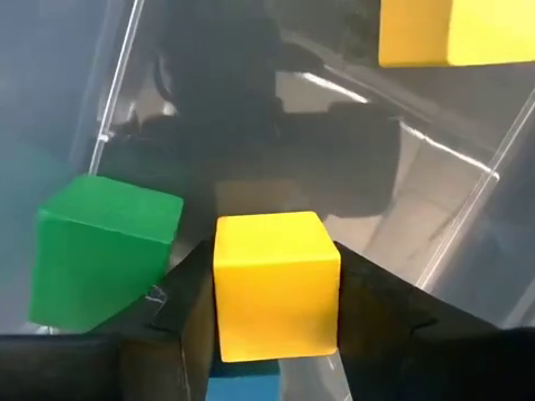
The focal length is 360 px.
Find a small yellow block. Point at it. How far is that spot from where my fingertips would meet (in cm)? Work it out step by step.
Where the fingertips would meet: pixel (278, 260), depth ≈ 10.9 cm
Small yellow block: pixel (275, 256), depth ≈ 8.5 cm
Ahead = object depth − fingertip depth = 8.5 − 10.9 = -2.4 cm
Right of the fingertips ≈ -0.3 cm
Down from the fingertips ≈ -0.5 cm
Total distance = √(ahead² + right² + down²) = √((-2.4)² + (-0.3)² + (-0.5)²) = 2.5 cm
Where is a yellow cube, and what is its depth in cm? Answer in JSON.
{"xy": [506, 28], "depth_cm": 7.5}
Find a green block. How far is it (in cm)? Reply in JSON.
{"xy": [107, 227], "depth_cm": 8.1}
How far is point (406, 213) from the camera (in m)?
0.128
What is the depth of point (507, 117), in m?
0.123
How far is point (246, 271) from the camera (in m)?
0.084
